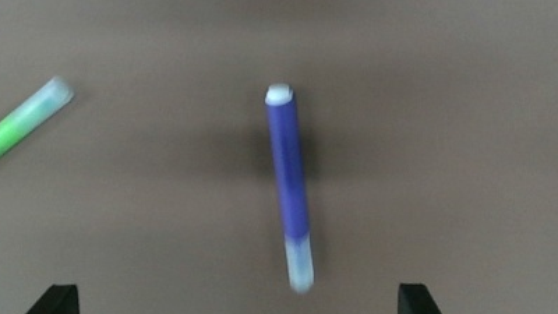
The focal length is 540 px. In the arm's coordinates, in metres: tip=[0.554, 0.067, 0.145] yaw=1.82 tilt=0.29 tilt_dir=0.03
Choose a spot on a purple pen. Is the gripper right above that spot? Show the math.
Purple pen: pixel (279, 94)
Spot straight below the gripper: (271, 109)
Error right in the picture ≈ 0.004 m
Error up in the picture ≈ 0.008 m
Picture right, in the arm's axes = (cos(yaw), sin(yaw)) = (cos(1.82), sin(1.82)) = (-0.247, 0.969)
Picture up, in the arm's axes = (-sin(yaw), cos(yaw)) = (-0.969, -0.247)
Move = error right * picture right + error up * picture up = 0.004 * (-0.247, 0.969) + 0.008 * (-0.969, -0.247) = (-0.009, 0.002) m
Target = tip + move = (0.554, 0.067) + (-0.009, 0.002) = (0.545, 0.069) m
Distance to move = sqrt((-0.009)^2 + 0.002^2) = 0.009 m
Lined up (within 0.02 m)? 0.009 < 0.02, so yes
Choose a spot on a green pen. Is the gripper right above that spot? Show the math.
Green pen: pixel (53, 96)
Spot straight below the gripper: (271, 109)
Error right in the picture ≈ -0.127 m
Error up in the picture ≈ 0.005 m
Picture right, in the arm's axes = (cos(yaw), sin(yaw)) = (cos(1.82), sin(1.82)) = (-0.247, 0.969)
Picture up, in the arm's axes = (-sin(yaw), cos(yaw)) = (-0.969, -0.247)
Move = error right * picture right + error up * picture up = -0.127 * (-0.247, 0.969) + 0.005 * (-0.969, -0.247) = (0.027, -0.124) m
Target = tip + move = (0.554, 0.067) + (0.027, -0.124) = (0.581, -0.057) m
Distance to move = sqrt(0.027^2 + (-0.124)^2) = 0.127 m
Lined up (within 0.02 m)? 0.127 >= 0.02, so no
